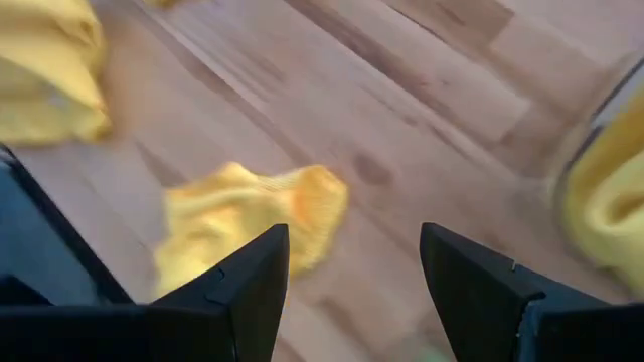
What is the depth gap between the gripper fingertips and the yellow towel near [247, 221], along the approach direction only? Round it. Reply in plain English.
Estimated 5 in.
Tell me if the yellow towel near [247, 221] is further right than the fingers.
No.
